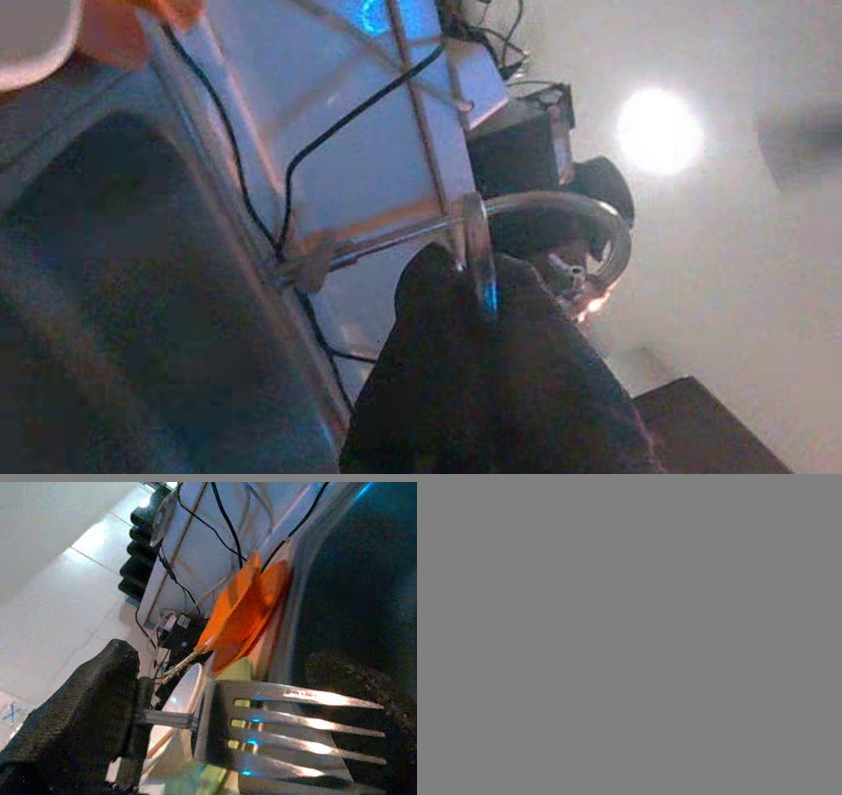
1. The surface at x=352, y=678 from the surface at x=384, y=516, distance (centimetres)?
34.7cm
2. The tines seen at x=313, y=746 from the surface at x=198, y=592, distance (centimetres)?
65.6cm
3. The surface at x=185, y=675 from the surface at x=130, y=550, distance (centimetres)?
52.0cm
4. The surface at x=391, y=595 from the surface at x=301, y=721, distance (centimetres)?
36.1cm
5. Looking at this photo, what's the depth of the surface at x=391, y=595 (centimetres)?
35.0cm
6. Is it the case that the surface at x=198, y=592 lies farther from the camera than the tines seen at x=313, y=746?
Yes
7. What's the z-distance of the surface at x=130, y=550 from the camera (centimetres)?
74.5cm
